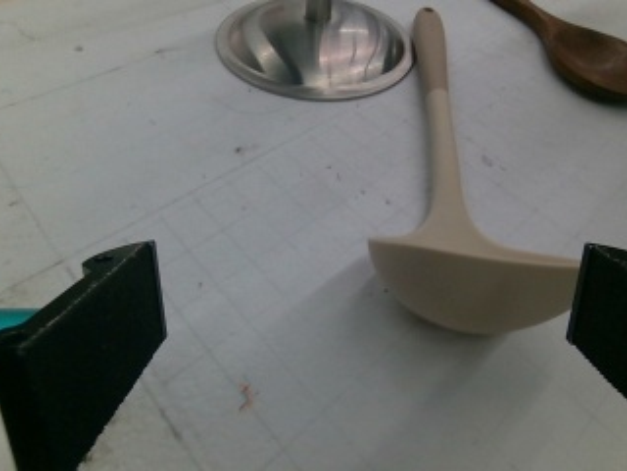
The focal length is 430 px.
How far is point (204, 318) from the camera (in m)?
0.180
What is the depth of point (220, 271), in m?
0.195
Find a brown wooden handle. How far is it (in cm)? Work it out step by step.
Location: (428, 28)
Opposite edges: (415, 52), (446, 48)
Size in the image = sqrt((446 - 415)**2 + (52 - 48)**2) = 31 px
True size ~ 2.1 cm
Depth = focal length * true size / size in the image = 430 * 2.1 / 31 = 29.1 cm
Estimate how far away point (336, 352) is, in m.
0.176
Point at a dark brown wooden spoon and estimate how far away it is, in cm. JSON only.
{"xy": [602, 63], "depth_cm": 31.7}
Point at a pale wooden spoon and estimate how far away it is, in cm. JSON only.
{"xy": [481, 287], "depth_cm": 14.7}
